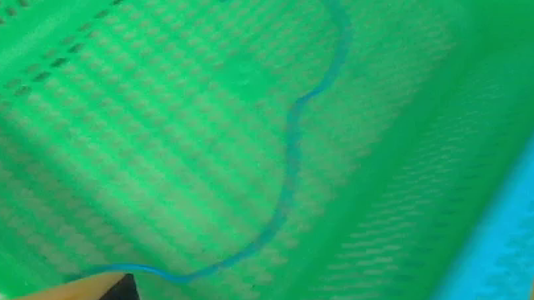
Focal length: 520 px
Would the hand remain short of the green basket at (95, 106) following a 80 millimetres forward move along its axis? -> yes
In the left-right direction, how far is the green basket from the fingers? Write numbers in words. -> one hundred twenty-three millimetres to the left
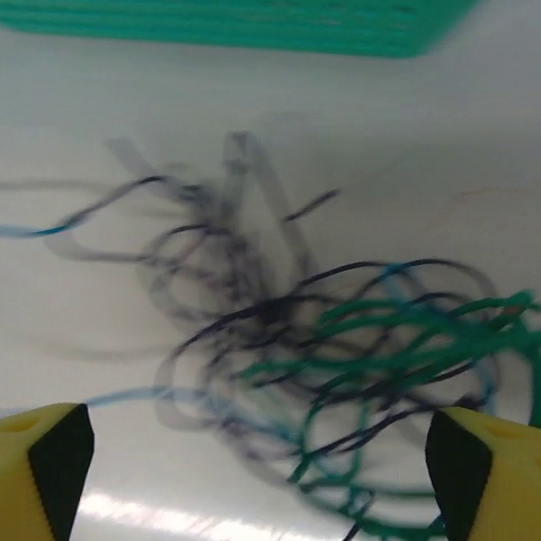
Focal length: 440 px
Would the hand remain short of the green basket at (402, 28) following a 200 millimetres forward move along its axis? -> no
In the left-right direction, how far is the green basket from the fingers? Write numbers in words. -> forty-five millimetres to the right
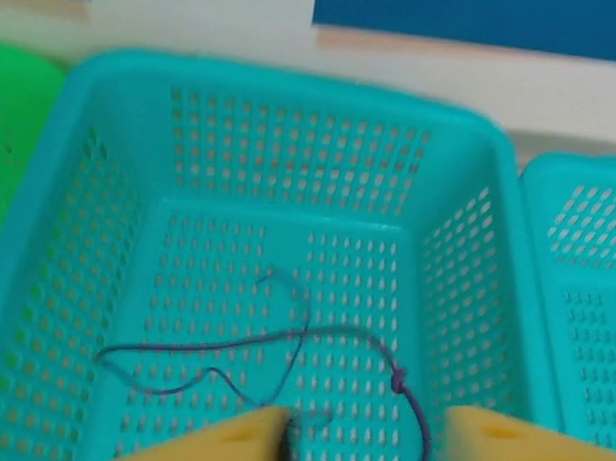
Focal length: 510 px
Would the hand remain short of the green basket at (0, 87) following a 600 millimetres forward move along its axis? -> no
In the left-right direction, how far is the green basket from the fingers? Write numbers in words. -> two hundred fourteen millimetres to the left
